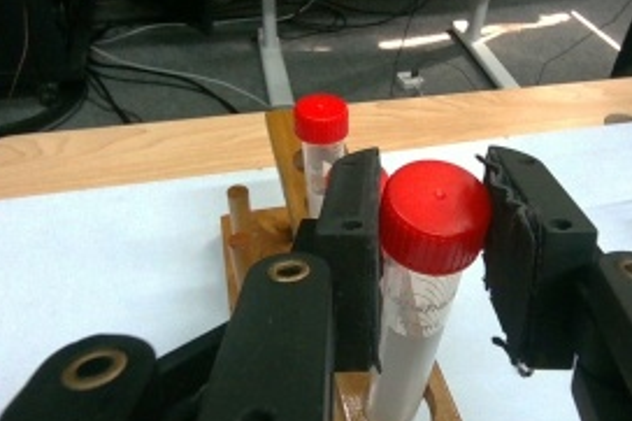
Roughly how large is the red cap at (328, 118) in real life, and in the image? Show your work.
Real size: about 1.9 cm
Edges: (296, 118), (347, 118)
Size in pixels = 347 - 296 = 51 px
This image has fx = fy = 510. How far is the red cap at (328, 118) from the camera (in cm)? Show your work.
Depth = focal length * real size / size in pixels = 510 * 1.9 / 51 = 19.0 cm
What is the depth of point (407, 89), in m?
1.609
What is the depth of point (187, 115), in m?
1.424
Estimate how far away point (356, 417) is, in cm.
15.2
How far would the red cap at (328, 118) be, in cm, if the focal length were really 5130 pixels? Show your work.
Depth = focal length * real size / size in pixels = 5130 * 1.9 / 51 = 191.1 cm
